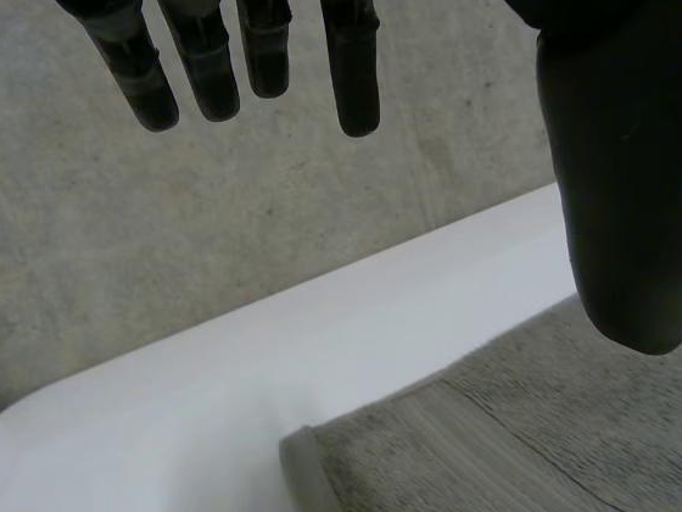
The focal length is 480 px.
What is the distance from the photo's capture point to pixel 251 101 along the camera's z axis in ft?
1.847

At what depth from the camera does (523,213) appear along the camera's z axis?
1.999 feet

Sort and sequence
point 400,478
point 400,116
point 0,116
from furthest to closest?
point 400,116
point 0,116
point 400,478

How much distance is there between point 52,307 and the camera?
0.539 m

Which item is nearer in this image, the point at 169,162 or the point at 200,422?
the point at 200,422

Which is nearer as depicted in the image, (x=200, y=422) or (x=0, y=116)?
(x=200, y=422)

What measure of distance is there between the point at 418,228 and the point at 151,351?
14.57 inches

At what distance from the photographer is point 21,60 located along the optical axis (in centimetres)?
49.0

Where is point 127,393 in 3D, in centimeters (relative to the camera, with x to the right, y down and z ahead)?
(-20.6, 13.2, 46.9)

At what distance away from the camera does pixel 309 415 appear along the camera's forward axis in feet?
1.155

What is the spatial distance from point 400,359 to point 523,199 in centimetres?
38.7

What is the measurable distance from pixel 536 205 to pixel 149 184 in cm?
48.3

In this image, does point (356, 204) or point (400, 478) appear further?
point (356, 204)

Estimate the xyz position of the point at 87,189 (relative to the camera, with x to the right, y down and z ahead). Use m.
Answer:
(-0.277, -0.073, 0.529)

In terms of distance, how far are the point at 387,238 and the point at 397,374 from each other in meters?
0.303

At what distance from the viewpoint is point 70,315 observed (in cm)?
54.5

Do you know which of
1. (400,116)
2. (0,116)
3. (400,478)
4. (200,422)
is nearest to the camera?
(400,478)

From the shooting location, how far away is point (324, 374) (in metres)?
0.394

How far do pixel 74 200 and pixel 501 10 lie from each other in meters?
0.592

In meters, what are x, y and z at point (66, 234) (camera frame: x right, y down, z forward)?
(-0.300, -0.023, 0.530)

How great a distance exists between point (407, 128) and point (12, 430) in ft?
1.793

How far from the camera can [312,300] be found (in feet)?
1.815

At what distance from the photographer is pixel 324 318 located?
497mm
